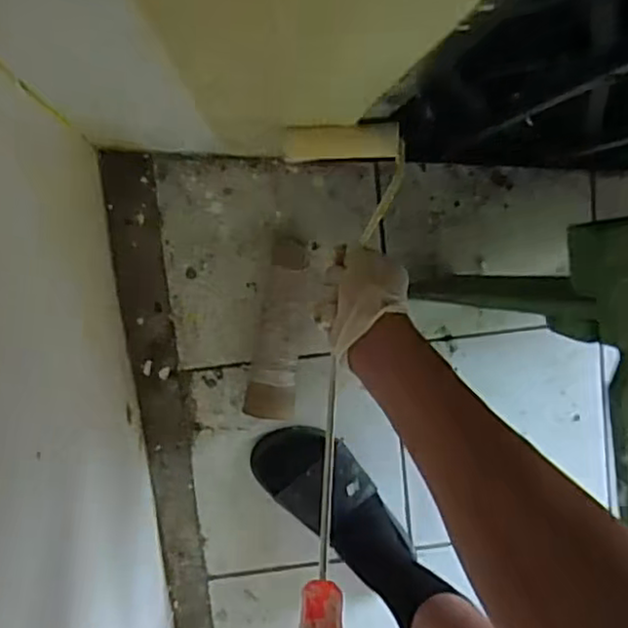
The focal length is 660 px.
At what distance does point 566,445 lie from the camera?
96.8 centimetres

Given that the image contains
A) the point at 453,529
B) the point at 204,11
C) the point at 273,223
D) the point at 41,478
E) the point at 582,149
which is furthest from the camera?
the point at 273,223

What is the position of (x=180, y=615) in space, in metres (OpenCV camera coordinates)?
(-0.190, 0.430, 0.927)

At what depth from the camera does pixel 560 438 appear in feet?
3.183

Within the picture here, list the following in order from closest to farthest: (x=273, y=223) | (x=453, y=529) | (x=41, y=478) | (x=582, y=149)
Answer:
(x=453, y=529) → (x=41, y=478) → (x=582, y=149) → (x=273, y=223)

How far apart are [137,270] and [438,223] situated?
16.38 inches

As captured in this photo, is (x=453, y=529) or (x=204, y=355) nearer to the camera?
(x=453, y=529)

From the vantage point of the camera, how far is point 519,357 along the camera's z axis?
3.170 ft

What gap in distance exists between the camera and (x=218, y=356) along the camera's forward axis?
90.4 centimetres

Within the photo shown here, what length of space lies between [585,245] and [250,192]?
47.0cm

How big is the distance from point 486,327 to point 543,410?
148 millimetres

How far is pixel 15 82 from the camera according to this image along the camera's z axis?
20.01 inches

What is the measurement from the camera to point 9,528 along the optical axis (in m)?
0.400

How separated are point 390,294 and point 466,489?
158 mm

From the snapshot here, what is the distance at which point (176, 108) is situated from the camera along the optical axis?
623mm

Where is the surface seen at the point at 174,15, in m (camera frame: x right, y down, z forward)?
(-0.125, -0.267, 0.596)

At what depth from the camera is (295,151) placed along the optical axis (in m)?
0.672

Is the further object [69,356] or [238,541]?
[238,541]

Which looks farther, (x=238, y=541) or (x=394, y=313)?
(x=238, y=541)

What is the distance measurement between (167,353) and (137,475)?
198 mm

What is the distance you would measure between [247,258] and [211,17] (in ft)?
1.160

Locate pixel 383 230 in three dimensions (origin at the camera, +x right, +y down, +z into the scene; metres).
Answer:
(0.095, -0.114, 0.919)

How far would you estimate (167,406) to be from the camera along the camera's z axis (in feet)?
2.966
